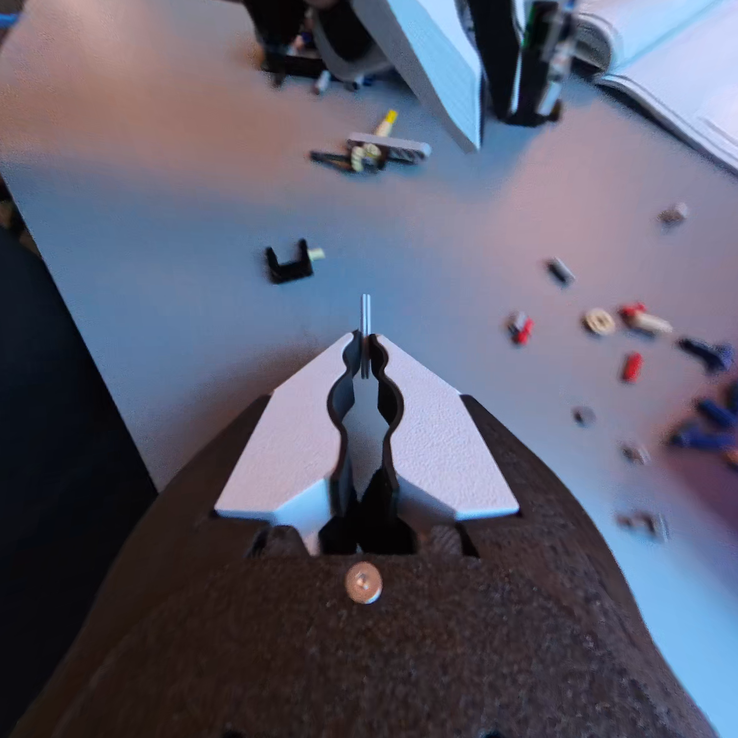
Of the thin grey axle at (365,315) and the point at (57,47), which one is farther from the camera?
point at (57,47)
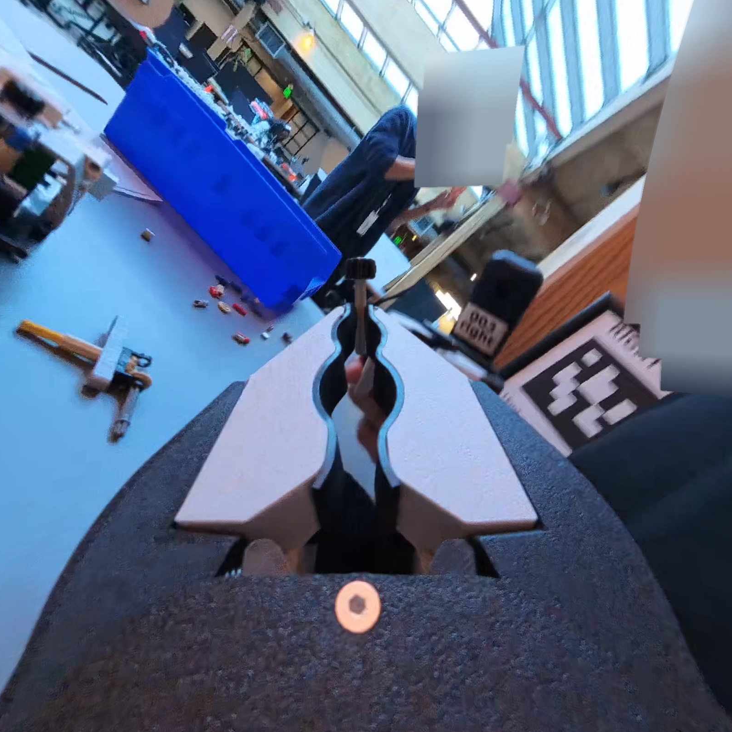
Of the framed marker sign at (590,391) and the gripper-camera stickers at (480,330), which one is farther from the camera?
framed marker sign
